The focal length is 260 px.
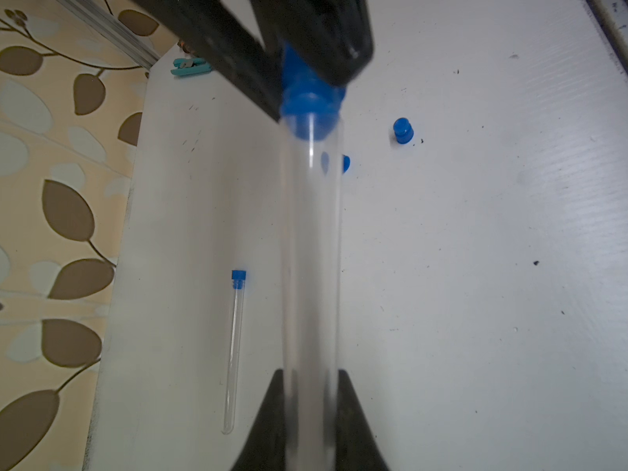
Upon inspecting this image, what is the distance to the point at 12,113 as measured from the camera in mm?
447

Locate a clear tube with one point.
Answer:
[310, 264]

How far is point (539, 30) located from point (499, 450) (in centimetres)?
29.3

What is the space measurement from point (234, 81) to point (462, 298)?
20.3 centimetres

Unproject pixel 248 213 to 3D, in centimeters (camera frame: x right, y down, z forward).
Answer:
(-8.6, -2.7, 34.3)

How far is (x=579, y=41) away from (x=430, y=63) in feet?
0.345

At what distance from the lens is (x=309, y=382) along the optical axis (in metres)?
0.080

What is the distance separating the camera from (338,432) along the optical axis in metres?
0.064

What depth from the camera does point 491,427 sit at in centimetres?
17.3

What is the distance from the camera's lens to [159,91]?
58.8 centimetres

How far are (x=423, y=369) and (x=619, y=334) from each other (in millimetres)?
113

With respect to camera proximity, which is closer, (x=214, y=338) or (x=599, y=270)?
(x=599, y=270)

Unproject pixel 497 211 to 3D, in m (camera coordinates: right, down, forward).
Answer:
(0.138, -0.017, 0.199)

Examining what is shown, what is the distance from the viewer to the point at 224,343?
311 millimetres

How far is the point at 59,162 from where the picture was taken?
0.487 meters

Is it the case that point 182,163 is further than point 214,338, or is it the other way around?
point 182,163

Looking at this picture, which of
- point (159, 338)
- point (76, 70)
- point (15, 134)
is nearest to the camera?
point (159, 338)

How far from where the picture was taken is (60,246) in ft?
1.522
